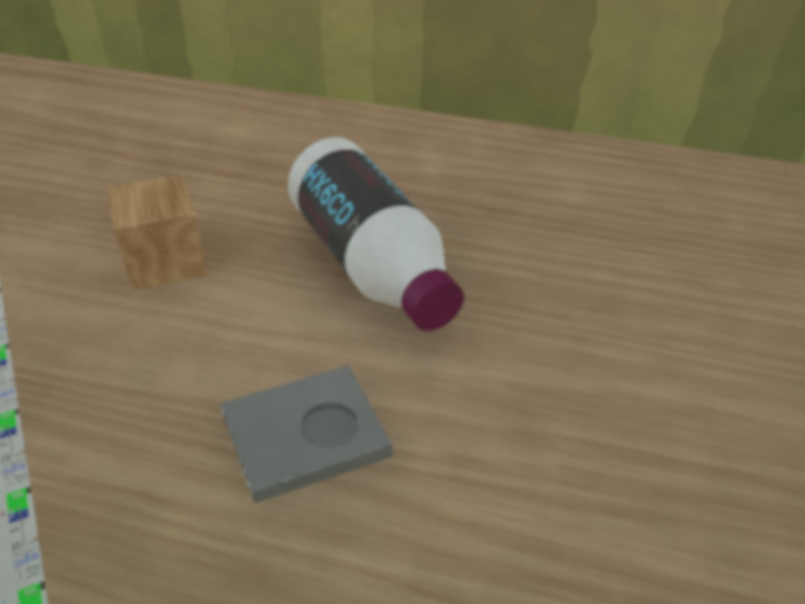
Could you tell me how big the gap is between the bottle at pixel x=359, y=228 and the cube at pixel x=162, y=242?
0.059 m
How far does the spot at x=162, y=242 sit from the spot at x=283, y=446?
0.150 m
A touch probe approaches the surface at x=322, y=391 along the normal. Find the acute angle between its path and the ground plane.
90 deg
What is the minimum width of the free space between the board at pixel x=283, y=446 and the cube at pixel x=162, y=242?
0.108 m
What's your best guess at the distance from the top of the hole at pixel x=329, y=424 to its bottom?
0.005 m
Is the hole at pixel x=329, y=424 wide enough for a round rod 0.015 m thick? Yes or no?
yes
